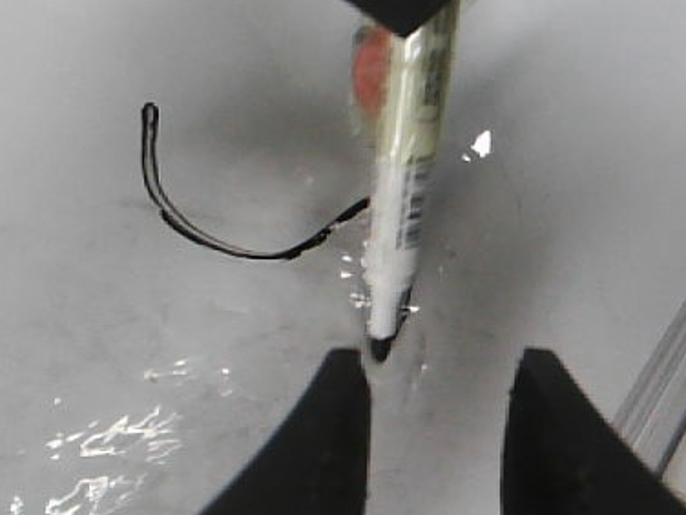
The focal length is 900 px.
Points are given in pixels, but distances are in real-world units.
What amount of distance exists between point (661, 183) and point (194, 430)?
0.198 meters

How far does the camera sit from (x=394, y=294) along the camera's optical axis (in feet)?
0.743

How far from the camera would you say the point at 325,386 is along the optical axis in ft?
0.331

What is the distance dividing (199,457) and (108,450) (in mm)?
20

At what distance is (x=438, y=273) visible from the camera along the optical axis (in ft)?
0.865

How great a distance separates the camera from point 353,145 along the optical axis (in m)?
0.264

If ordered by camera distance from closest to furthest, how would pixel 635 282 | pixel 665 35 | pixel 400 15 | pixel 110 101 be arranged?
pixel 400 15, pixel 110 101, pixel 635 282, pixel 665 35

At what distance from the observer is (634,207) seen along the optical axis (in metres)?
0.314

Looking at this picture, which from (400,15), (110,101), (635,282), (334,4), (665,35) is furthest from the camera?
(665,35)

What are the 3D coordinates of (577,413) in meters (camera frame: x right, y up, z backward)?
(0.025, -0.016, -0.095)

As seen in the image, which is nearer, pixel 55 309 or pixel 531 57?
pixel 55 309

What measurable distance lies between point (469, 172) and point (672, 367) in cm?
9.3

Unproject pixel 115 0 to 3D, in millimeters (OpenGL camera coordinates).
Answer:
(-61, 69, -243)

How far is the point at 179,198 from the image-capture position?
9.20 inches

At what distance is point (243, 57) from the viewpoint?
0.256 m

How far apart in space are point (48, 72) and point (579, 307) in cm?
17.0

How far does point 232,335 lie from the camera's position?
0.750ft

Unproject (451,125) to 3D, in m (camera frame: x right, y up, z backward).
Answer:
(0.035, 0.042, -0.285)

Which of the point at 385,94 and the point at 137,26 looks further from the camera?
the point at 137,26

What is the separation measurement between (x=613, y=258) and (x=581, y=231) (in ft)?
0.051

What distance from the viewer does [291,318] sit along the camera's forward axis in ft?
0.778

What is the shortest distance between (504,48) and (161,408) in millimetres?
173

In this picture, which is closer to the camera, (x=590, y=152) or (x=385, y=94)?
(x=385, y=94)
